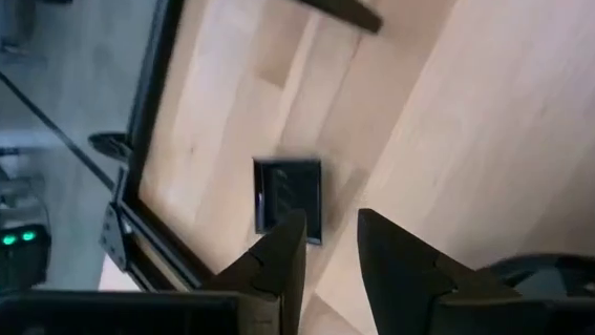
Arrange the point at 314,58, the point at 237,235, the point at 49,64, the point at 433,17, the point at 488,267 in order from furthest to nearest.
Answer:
the point at 49,64 > the point at 237,235 > the point at 314,58 > the point at 433,17 > the point at 488,267

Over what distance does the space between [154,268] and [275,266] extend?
36.1 cm

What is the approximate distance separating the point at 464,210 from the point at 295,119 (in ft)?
0.46

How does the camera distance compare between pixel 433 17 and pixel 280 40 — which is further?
pixel 280 40

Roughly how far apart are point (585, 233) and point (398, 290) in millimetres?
177

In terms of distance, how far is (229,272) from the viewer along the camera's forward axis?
66 mm

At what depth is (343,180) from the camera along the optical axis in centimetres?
25.8

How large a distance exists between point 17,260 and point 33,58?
136.5 cm

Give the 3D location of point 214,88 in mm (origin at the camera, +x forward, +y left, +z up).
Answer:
(321, 79, 75)

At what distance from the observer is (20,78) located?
2386 millimetres

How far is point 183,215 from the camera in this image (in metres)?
0.36

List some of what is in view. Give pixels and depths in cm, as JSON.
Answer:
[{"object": "small square plate", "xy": [288, 193], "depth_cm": 27.2}]

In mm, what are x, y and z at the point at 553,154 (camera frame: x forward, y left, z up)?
(188, -141, 7)

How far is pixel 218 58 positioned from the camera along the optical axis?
31.5 cm

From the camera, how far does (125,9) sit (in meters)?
1.67

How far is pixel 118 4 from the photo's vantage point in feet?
5.60

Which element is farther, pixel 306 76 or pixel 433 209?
pixel 306 76

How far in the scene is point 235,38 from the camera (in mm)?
302
